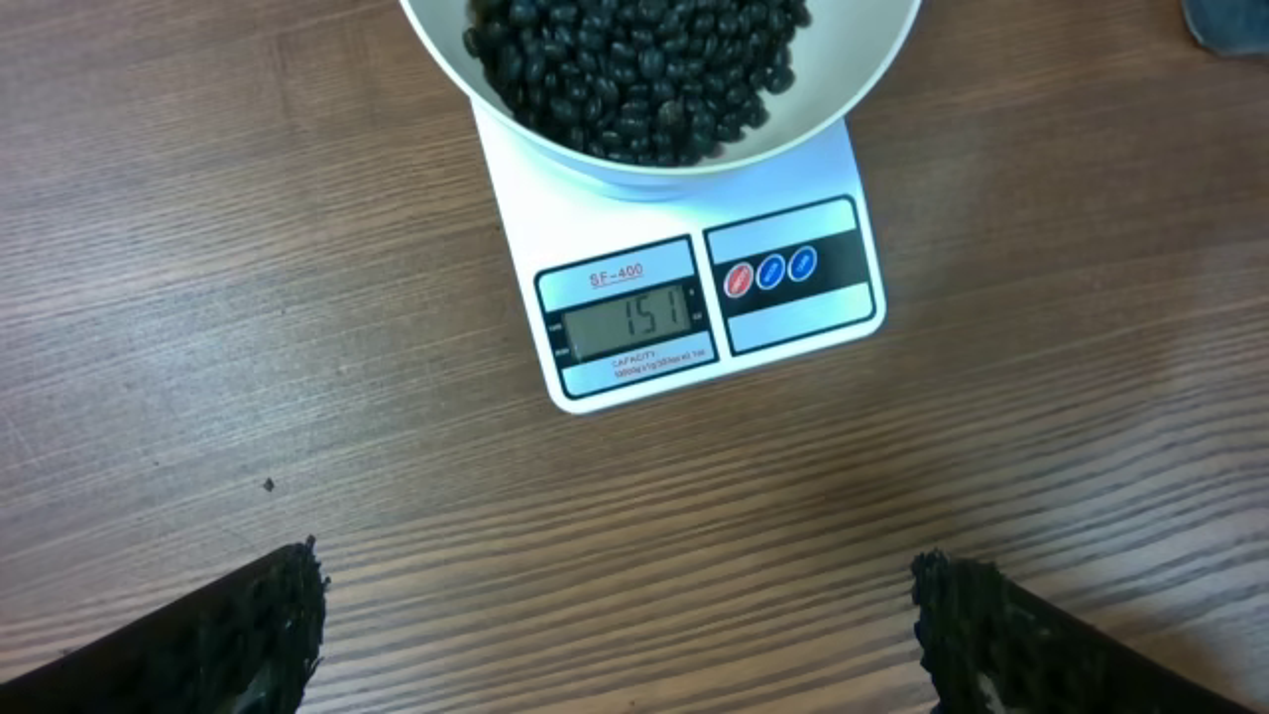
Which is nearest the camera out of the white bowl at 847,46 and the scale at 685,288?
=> The white bowl
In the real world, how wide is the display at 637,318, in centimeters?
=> 2.0 centimeters
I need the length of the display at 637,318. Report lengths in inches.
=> 2.0 inches
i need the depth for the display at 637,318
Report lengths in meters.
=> 0.271 meters
